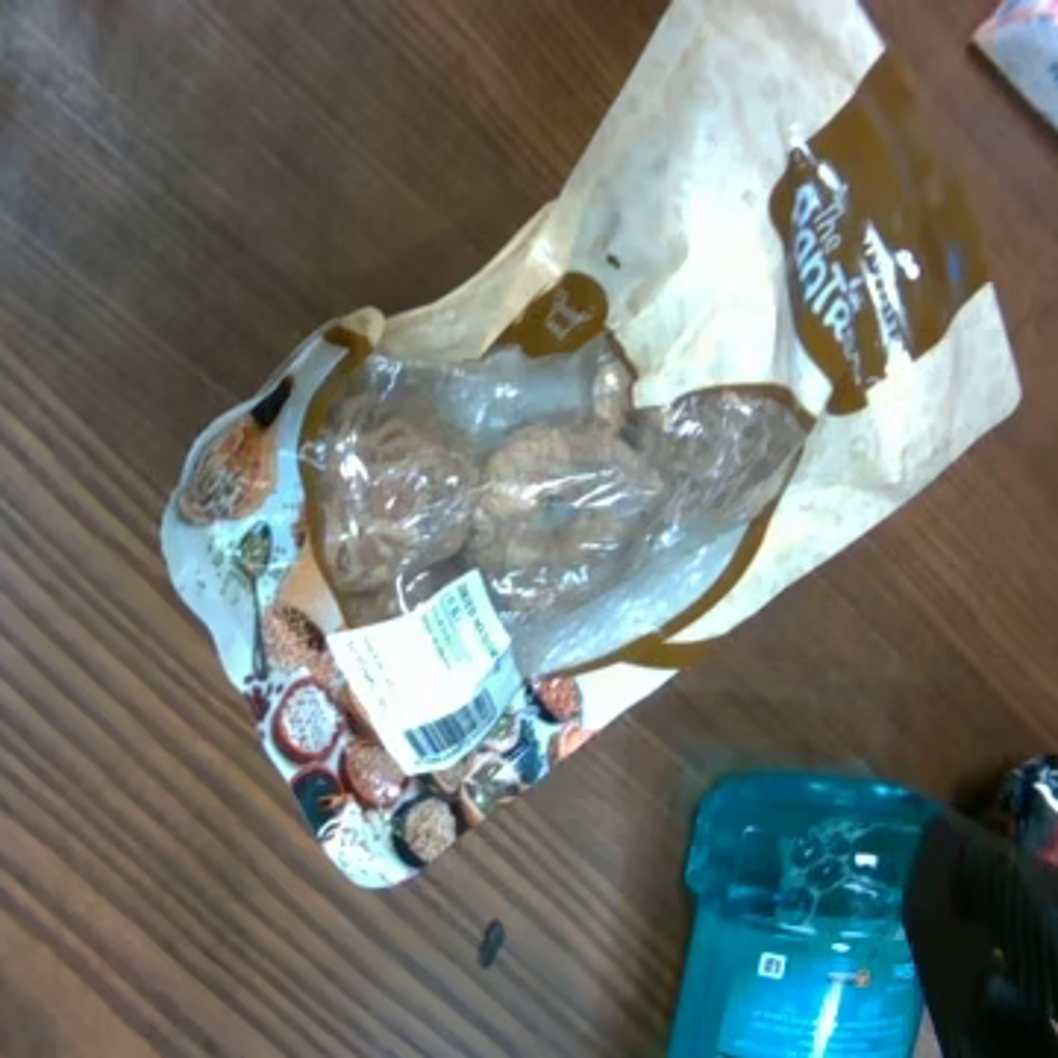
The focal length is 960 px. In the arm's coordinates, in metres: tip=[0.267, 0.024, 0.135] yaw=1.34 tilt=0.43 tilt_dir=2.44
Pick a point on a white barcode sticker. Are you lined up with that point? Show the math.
White barcode sticker: at (427, 665)
Spot straight below the gripper: (319, 639)
Gap right in the picture ≈ 0.024 m
Gap up in the picture ≈ -0.007 m
Picture right, in the arm's axes = (cos(yaw), sin(yaw)) = (cos(1.34), sin(1.34)) = (0.229, 0.973)
Picture up, in the arm's axes = (-sin(yaw), cos(yaw)) = (-0.973, 0.229)
Move = gap right × picture right + gap up × picture up = 0.024 × (0.229, 0.973) + (-0.007) × (-0.973, 0.229) = (0.012, 0.022) m
New position = tip + move = (0.267, 0.024) + (0.012, 0.022) = (0.279, 0.046) m
Distance to move = √(0.012² + 0.022²) = 0.025 m
Lined up (within 0.02 m)? 0.025 ≥ 0.02, so no
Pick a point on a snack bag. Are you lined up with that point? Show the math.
Snack bag: at (539, 468)
Spot straight below the gripper: (319, 639)
Gap right in the picture ≈ 0.047 m
Gap up in the picture ≈ 0.039 m
Picture right, in the arm's axes = (cos(yaw), sin(yaw)) = (cos(1.34), sin(1.34)) = (0.229, 0.973)
Picture up, in the arm's axes = (-sin(yaw), cos(yaw)) = (-0.973, 0.229)
Move = gap right × picture right + gap up × picture up = 0.047 × (0.229, 0.973) + 0.039 × (-0.973, 0.229) = (-0.027, 0.055) m
New position = tip + move = (0.267, 0.024) + (-0.027, 0.055) = (0.240, 0.079) m
Distance to move = √((-0.027)² + 0.055²) = 0.061 m
Lined up (within 0.02 m)? 0.061 ≥ 0.02, so no
